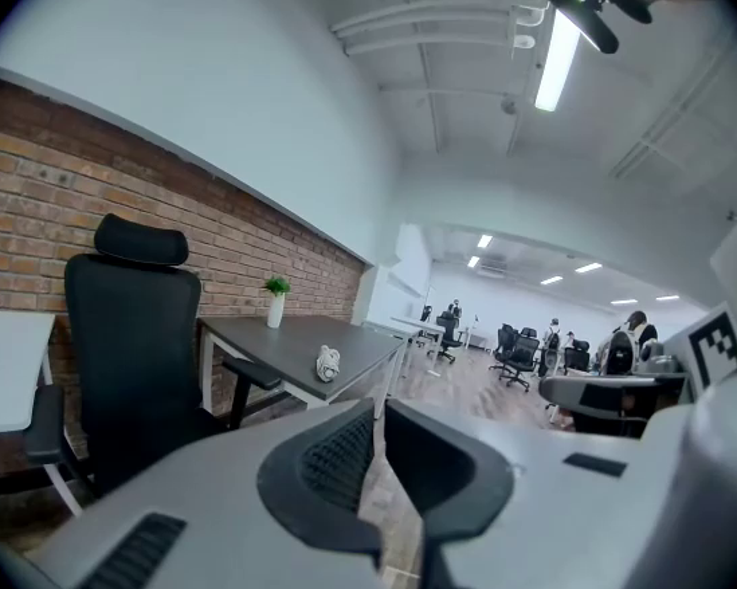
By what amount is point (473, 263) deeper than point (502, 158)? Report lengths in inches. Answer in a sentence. How much farther point (473, 263) is than point (502, 158) from the camera: 150.7 in.
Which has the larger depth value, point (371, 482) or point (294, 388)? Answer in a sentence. Between point (294, 388) and point (371, 482), the one that lies farther from the camera is point (371, 482).
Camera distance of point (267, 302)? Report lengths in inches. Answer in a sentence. Looking through the camera, point (267, 302) is about 51.0 in away.
